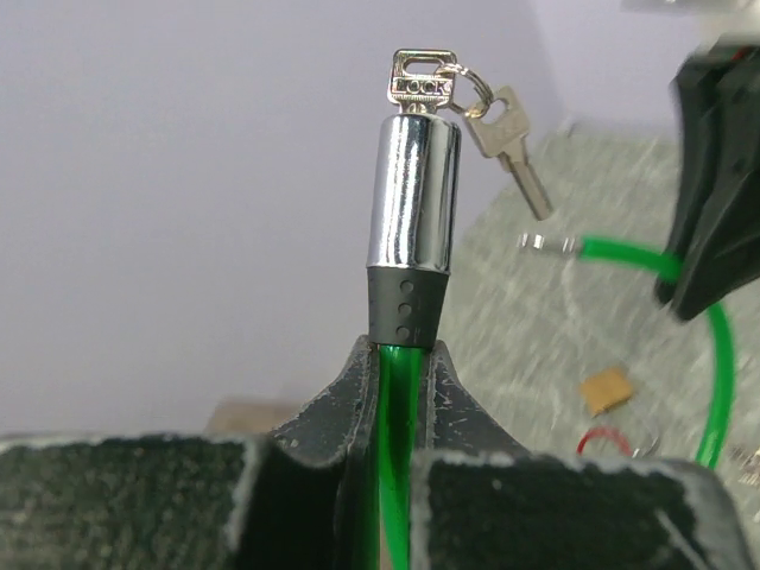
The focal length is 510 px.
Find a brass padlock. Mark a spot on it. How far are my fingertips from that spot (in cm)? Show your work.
Where the fingertips would meet: pixel (411, 348), depth ≈ 14.9 cm
Brass padlock: pixel (603, 390), depth ≈ 62.0 cm
Ahead = object depth - fingertip depth = 62.0 - 14.9 = 47.1 cm
Right of the fingertips ≈ 21.4 cm
Down from the fingertips ≈ 10.6 cm
Total distance = sqrt(ahead^2 + right^2 + down^2) = sqrt(47.1^2 + 21.4^2 + 10.6^2) = 52.8 cm
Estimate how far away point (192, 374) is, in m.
0.67
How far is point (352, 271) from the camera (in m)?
0.80
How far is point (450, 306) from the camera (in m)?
0.84
